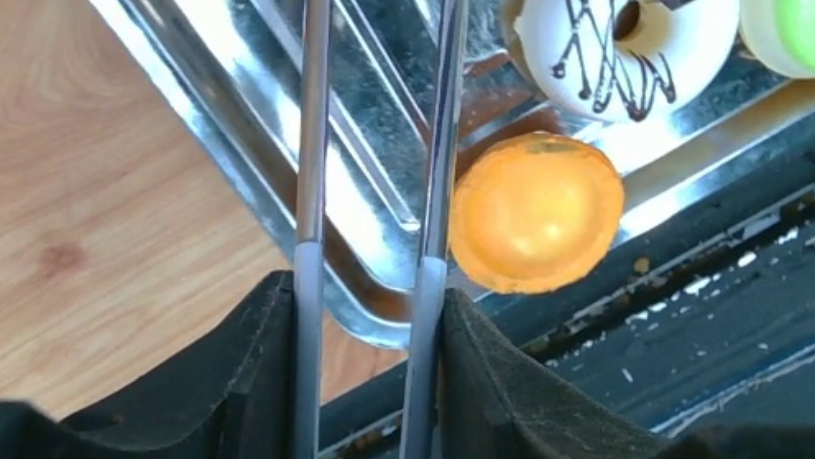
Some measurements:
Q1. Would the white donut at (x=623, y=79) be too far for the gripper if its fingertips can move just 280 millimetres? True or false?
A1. False.

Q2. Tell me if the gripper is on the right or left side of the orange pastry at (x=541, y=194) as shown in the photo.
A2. left

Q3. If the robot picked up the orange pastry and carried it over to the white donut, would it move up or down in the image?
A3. up

